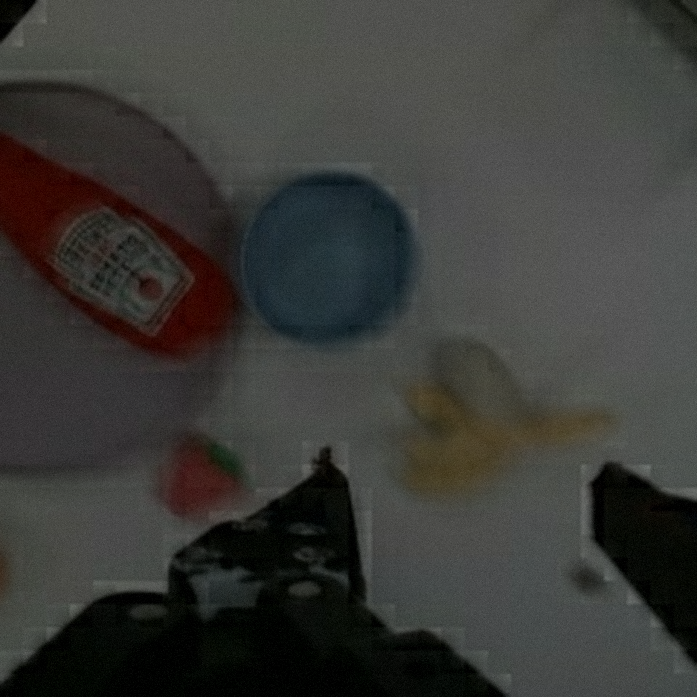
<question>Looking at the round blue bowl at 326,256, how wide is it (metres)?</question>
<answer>It's about 0.107 m across.</answer>
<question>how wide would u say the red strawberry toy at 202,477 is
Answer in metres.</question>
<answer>Roughly 0.051 m.</answer>
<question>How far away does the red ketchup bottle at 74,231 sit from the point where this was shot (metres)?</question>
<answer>About 0.532 m.</answer>
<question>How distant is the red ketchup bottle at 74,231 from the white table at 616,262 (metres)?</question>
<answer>Best guess: 0.339 m.</answer>
